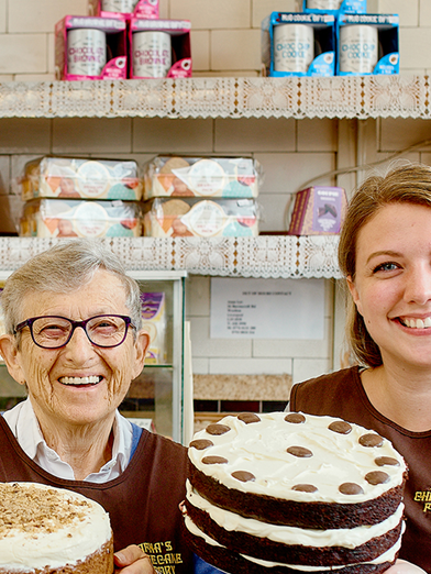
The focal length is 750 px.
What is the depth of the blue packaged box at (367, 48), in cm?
290.2
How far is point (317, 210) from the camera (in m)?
2.990
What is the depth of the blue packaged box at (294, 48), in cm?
291.4
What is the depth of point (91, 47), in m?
2.939
